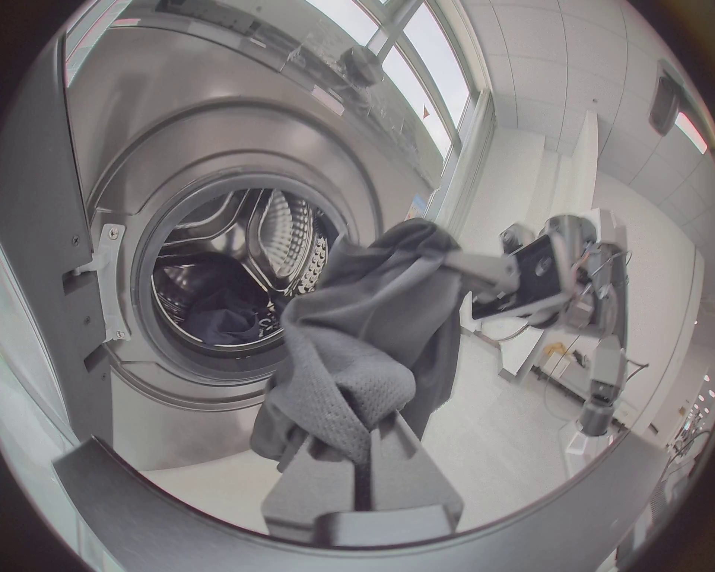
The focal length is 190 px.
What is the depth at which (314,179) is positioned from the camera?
0.722ft

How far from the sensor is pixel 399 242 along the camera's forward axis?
0.394 feet

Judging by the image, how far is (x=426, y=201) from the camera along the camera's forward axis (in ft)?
1.30

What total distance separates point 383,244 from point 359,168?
189 millimetres

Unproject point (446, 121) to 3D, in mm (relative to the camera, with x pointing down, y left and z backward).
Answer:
(-1627, -882, -1441)

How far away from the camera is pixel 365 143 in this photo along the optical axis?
22.9cm

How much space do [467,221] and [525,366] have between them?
5.878 feet

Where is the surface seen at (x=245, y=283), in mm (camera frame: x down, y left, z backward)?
(-4, 310, -492)

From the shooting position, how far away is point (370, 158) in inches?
9.76

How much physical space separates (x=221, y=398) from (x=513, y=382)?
2.06m

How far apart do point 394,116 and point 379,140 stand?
1.97 inches

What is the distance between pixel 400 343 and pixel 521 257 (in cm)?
12.5

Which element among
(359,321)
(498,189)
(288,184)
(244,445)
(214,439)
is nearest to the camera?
(359,321)

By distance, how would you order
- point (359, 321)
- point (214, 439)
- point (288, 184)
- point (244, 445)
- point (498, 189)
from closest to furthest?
point (359, 321) → point (288, 184) → point (214, 439) → point (244, 445) → point (498, 189)

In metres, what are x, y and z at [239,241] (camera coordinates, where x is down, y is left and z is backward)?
(-0.109, 0.295, -0.430)

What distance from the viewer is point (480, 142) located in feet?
5.43

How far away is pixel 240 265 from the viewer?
46.5 centimetres

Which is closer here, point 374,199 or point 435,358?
point 435,358

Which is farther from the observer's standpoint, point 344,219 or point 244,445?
point 244,445

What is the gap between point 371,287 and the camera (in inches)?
4.49

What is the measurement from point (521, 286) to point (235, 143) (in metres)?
0.29

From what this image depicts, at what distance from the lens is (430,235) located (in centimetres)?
11.7
